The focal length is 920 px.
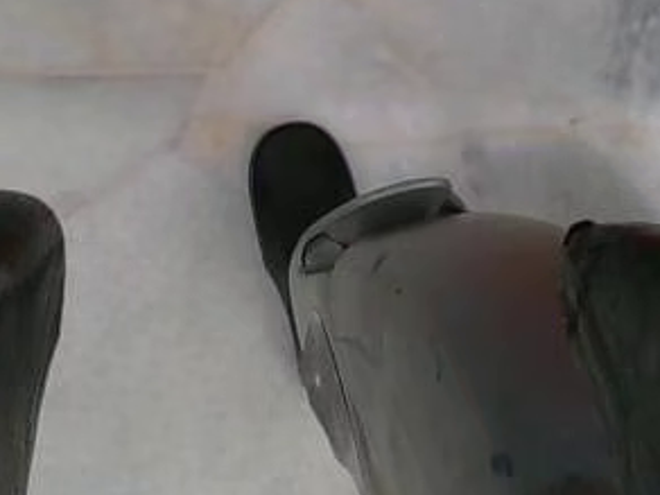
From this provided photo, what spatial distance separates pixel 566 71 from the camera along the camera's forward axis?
0.64 metres

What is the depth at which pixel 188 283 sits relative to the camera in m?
0.63

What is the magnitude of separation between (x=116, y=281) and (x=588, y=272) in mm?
556

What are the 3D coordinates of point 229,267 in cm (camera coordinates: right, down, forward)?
(-7.0, 1.3, 63.6)

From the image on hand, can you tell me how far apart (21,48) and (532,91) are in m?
0.35

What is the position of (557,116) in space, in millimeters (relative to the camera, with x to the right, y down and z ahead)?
(155, -91, 645)

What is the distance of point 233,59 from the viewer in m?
0.62

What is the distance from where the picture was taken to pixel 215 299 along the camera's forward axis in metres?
0.64

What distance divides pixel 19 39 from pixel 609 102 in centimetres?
40.7

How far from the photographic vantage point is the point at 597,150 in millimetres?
651

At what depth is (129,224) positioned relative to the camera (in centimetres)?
62.6

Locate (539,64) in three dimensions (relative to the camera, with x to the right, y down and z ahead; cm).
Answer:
(14.2, -12.6, 63.9)

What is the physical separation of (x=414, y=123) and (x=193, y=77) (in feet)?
0.51

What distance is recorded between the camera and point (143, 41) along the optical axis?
61.1 cm

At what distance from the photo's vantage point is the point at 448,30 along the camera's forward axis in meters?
0.63

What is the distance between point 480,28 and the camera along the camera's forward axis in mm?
631

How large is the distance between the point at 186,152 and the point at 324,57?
4.51 inches
